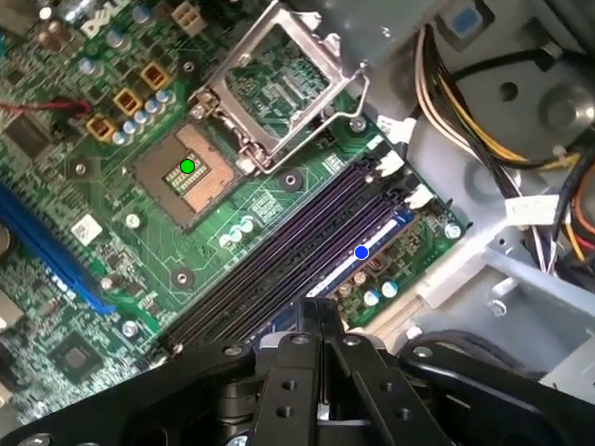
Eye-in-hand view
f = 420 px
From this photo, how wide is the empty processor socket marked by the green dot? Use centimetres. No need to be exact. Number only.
4

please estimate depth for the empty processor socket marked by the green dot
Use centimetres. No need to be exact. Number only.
21

